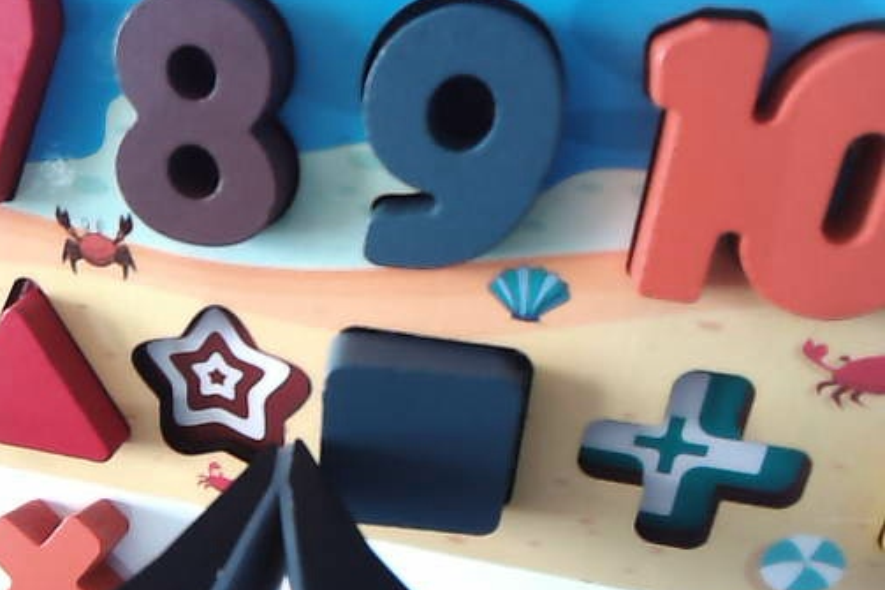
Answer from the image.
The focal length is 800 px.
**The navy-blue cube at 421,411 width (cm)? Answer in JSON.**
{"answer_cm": 3.6}

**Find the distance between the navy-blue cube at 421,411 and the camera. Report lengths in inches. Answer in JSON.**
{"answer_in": 5.9}

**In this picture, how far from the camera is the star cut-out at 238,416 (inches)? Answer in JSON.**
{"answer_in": 6.9}

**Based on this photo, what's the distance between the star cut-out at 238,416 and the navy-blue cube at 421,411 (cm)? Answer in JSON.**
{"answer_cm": 4.6}

